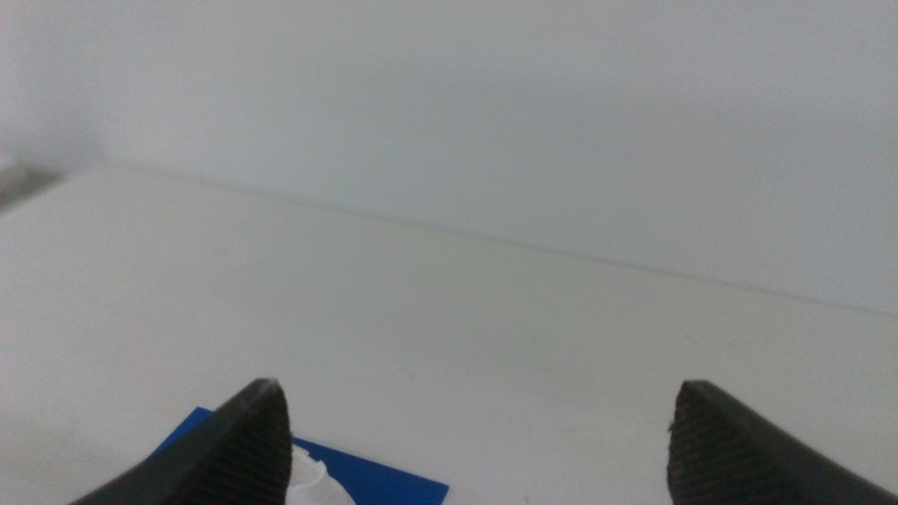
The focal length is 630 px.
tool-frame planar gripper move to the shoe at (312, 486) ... Left by 8.5 cm, then down by 18.1 cm.
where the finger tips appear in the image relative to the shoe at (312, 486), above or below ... Above.
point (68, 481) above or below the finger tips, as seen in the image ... Below.
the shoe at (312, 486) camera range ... 36.9 cm.
